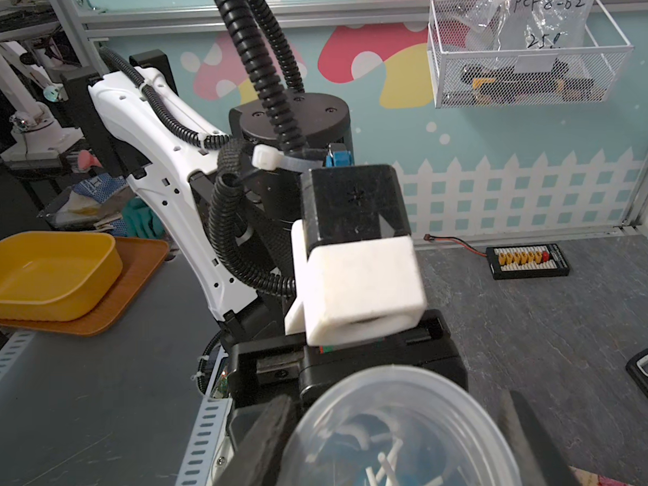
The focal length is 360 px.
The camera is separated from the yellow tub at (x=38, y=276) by 83 cm.
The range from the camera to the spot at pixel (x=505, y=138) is 67 cm.
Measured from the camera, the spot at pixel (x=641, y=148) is 65 cm away.
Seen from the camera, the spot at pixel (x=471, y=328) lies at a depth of 60 cm.
